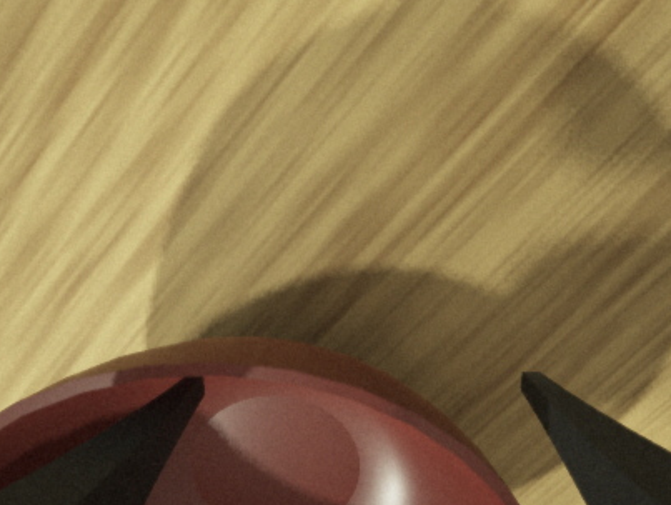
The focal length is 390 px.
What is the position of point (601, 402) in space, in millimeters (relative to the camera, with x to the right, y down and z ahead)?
(105, 59, 146)

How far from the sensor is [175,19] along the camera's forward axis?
0.12 m

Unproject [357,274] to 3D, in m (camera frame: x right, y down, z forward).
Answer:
(0.008, 0.007, 0.136)

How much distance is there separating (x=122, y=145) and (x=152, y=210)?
0.86 inches

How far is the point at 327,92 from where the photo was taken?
12.0 cm

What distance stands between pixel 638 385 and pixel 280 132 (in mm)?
164

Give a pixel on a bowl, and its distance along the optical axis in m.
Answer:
(267,459), 0.155 m

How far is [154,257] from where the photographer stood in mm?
138

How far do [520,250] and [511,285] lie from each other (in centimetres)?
1.3

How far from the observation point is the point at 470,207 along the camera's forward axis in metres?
0.13

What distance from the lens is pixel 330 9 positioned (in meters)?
0.11

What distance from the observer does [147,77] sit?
0.12m

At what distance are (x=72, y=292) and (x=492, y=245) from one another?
0.482ft

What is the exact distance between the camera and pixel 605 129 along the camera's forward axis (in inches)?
4.63

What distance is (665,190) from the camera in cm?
12.2
